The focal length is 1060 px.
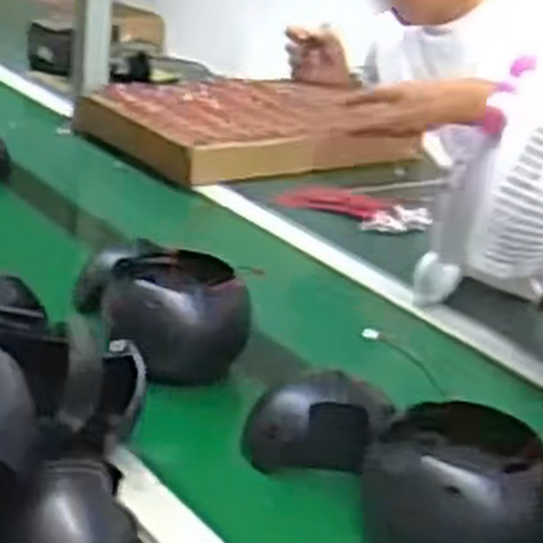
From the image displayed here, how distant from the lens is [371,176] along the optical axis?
153.6 cm

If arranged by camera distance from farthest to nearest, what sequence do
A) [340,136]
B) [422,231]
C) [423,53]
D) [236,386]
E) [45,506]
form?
[423,53]
[340,136]
[422,231]
[236,386]
[45,506]

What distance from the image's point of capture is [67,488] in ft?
2.15

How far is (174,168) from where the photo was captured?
1432 millimetres

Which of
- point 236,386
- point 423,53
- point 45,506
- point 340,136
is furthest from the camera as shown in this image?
point 423,53

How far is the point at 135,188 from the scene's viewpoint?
1.41 m

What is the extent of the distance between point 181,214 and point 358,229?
22.1 cm

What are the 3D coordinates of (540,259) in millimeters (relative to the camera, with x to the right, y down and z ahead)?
(276, -12, 1117)

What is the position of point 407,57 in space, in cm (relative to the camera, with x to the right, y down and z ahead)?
(23.1, -36.5, 184.9)

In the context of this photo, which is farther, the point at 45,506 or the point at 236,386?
the point at 236,386

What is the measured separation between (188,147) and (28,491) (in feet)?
2.71

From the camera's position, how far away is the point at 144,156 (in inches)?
57.71

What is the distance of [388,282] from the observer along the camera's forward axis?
1134mm

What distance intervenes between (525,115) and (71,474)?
61.4cm

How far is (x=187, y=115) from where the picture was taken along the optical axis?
1527 millimetres

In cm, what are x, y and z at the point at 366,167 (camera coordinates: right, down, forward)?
(13.5, -14.8, 153.4)

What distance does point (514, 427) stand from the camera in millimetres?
723

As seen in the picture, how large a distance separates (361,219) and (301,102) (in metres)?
0.44

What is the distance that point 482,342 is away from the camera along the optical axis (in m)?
1.02

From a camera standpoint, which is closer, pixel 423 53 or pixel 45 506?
pixel 45 506

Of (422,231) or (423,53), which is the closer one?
(422,231)

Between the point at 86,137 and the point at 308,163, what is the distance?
31.7 cm

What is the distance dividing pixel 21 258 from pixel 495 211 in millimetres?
632
